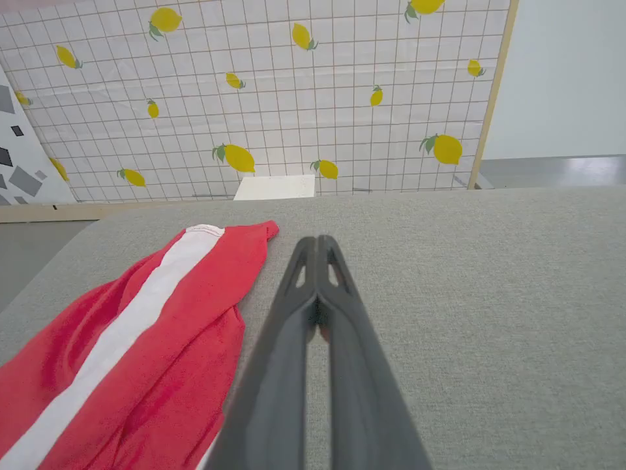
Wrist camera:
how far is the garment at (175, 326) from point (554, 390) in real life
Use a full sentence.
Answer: The 3D distance between point (554, 390) and the garment at (175, 326) comes to 25.1 cm.
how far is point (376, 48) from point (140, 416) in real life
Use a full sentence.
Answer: The 3D distance between point (140, 416) and point (376, 48) comes to 80.2 cm.
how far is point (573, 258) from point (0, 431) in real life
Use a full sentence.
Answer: The 3D distance between point (0, 431) and point (573, 258) comes to 43.5 cm.
